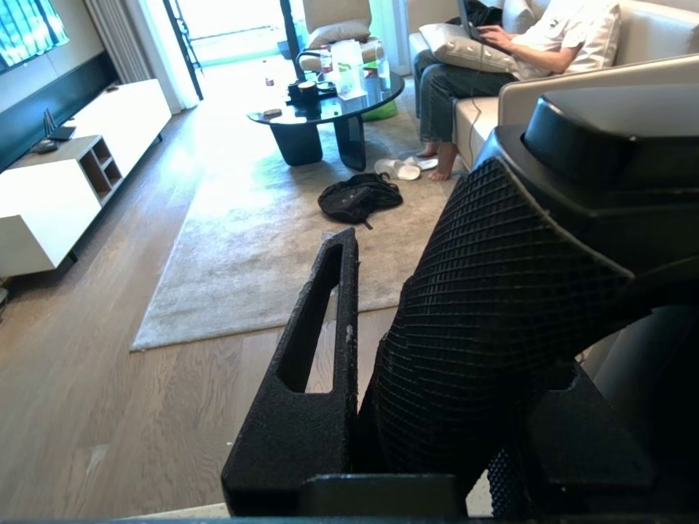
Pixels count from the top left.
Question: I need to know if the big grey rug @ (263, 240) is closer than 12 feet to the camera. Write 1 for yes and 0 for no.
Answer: 1

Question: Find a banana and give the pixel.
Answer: No banana in this image

